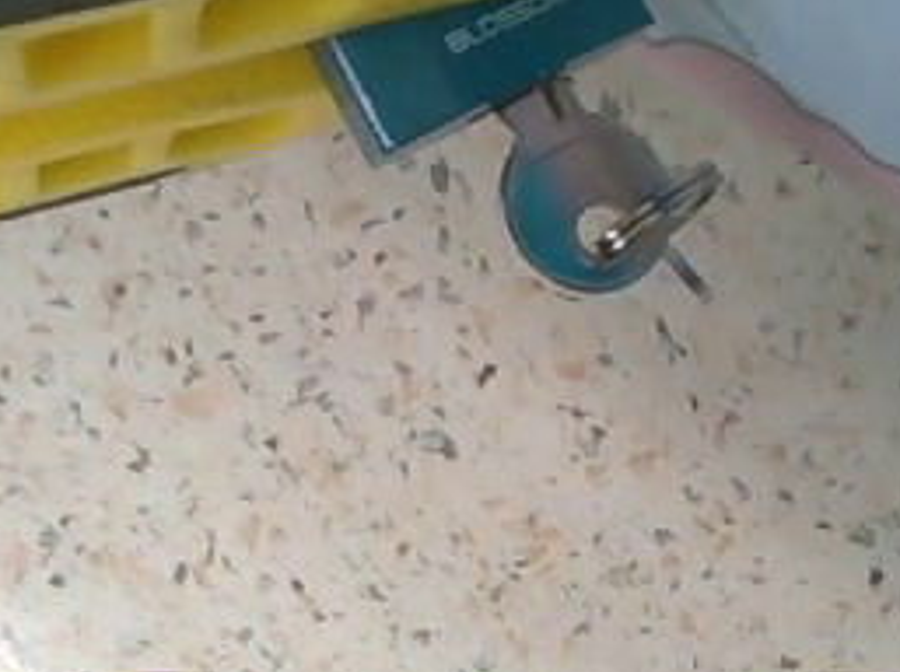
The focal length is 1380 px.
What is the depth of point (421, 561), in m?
0.193
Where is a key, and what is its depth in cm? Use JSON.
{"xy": [600, 211], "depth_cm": 10.5}
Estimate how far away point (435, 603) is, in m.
0.193
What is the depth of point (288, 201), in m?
0.203
